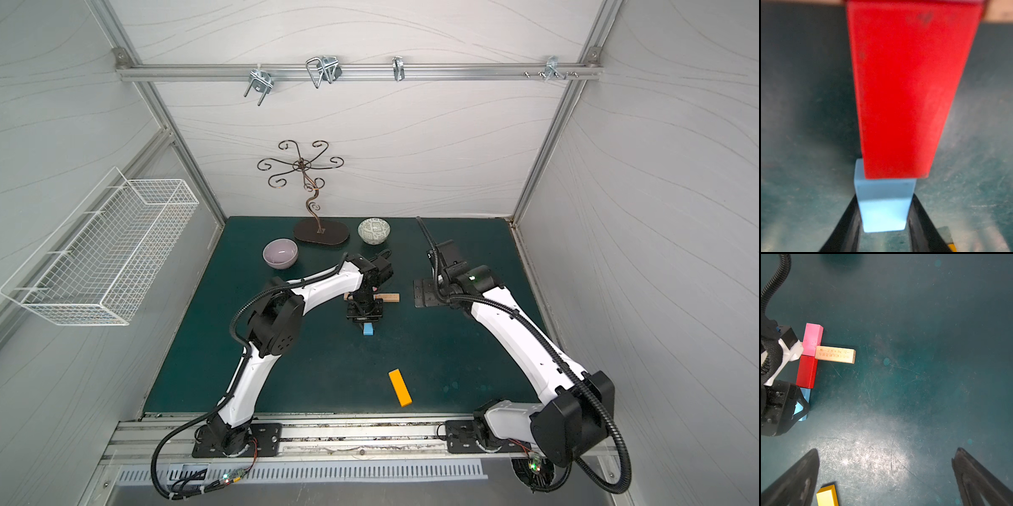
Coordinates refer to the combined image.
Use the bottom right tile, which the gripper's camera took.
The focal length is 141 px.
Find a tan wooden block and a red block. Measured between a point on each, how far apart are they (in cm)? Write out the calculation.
Tan wooden block: pixel (835, 354), depth: about 27.9 cm
Red block: pixel (807, 372), depth: about 28.2 cm
Difference across the image: about 6.7 cm
Depth difference = 28.2 - 27.9 = 0.3 cm
Straight-line distance = sqrt(difference across the image^2 + depth difference^2) = sqrt(6.7^2 + 0.3^2) = 6.7 cm
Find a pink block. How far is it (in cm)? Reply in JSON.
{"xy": [812, 339], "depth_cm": 28.4}
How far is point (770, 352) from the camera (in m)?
0.136
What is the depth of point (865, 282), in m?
0.305
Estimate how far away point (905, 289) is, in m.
0.299
